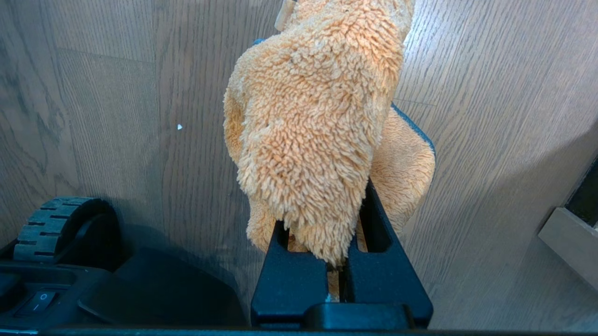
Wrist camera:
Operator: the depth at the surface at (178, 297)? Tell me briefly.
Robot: Somewhere near 17.4in.
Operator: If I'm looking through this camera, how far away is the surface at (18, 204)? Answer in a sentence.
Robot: The depth is 19.4in.
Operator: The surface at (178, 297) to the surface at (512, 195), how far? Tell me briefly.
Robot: roughly 20.5in
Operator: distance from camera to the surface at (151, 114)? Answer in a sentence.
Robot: I'd say 16.5in.
